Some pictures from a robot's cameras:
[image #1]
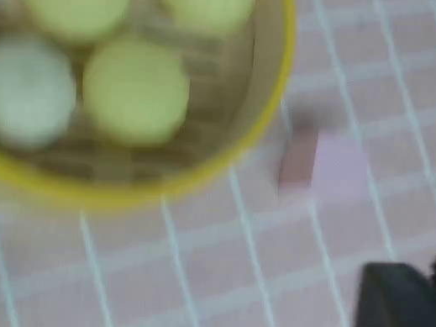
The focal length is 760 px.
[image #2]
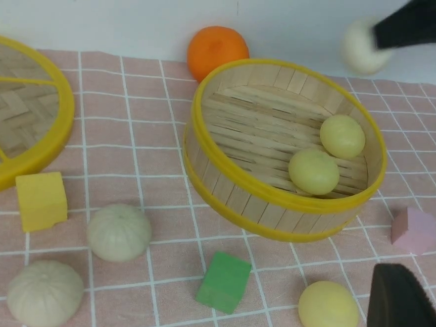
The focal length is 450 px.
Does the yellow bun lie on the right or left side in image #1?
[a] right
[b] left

b

